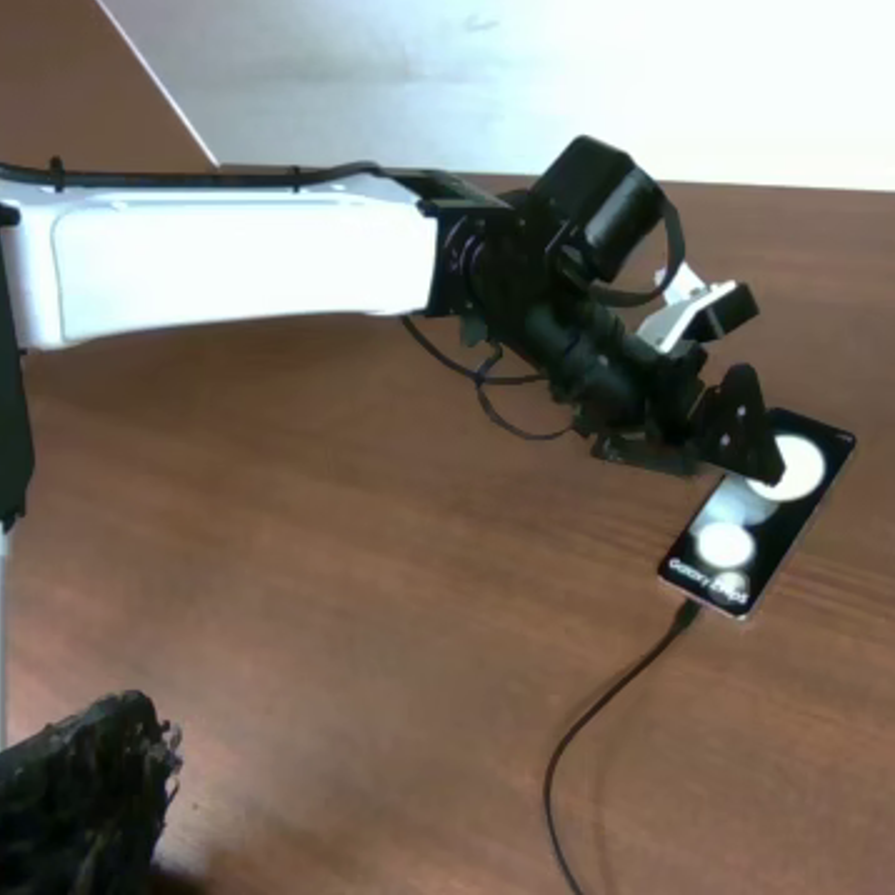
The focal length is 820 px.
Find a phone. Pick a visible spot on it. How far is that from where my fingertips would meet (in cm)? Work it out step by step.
Where the fingertips would meet: at (556, 742), depth: about 9.5 cm
Phone: at (746, 528), depth: about 56.0 cm
Forward = object depth - fingertip depth = 56.0 - 9.5 = 46.5 cm
Right of the fingertips: about 13.0 cm
Down from the fingertips: about 2.4 cm
Distance = sqrt(forward^2 + right^2 + down^2) = sqrt(46.5^2 + 13.0^2 + 2.4^2) = 48.3 cm
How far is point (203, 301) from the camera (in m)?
0.333
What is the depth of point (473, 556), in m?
0.616
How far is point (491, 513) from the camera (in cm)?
63.4
